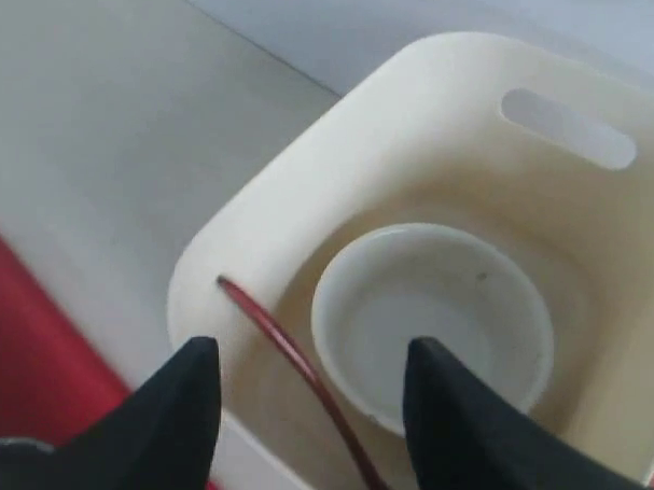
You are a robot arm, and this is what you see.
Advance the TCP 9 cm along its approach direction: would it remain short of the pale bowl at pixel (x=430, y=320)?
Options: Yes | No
Yes
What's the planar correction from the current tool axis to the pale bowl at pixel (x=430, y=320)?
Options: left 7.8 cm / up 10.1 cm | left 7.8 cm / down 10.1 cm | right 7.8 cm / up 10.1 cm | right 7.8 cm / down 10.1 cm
right 7.8 cm / down 10.1 cm
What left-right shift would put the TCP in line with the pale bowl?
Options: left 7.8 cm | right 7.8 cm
right 7.8 cm
